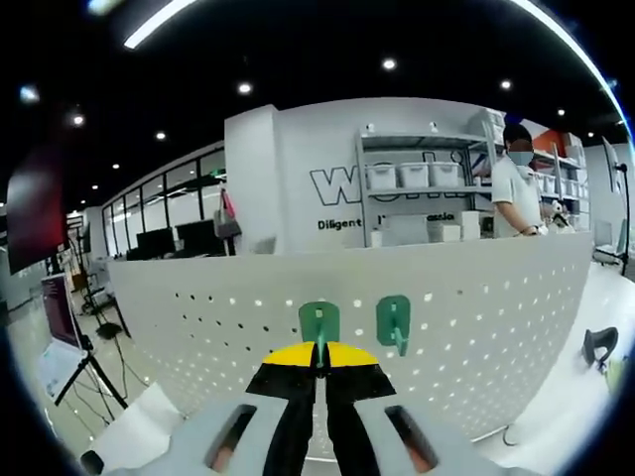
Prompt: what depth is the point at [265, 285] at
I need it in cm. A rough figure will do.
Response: 15

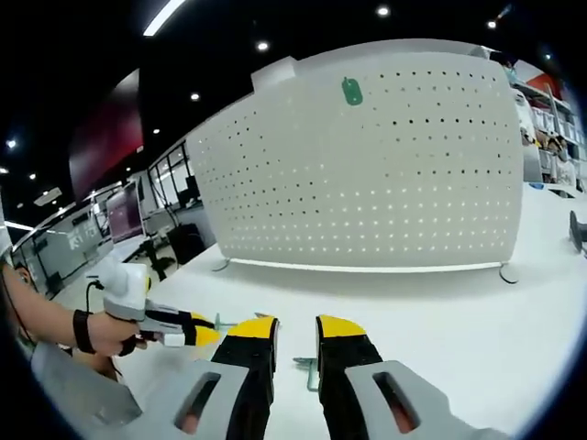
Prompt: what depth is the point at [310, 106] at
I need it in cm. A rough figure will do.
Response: 27

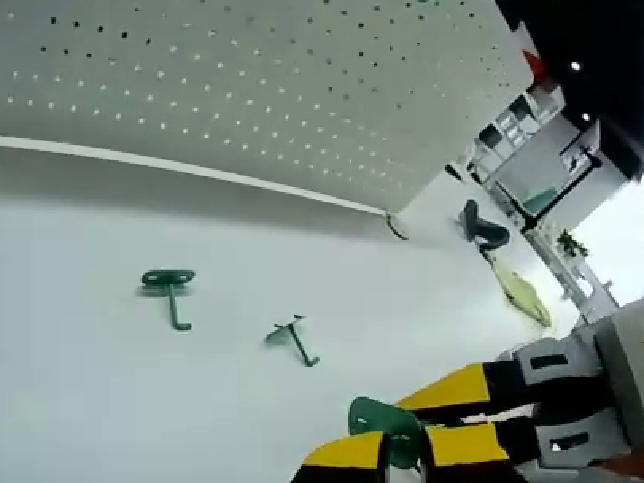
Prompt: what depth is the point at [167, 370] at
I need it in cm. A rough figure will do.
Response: 20

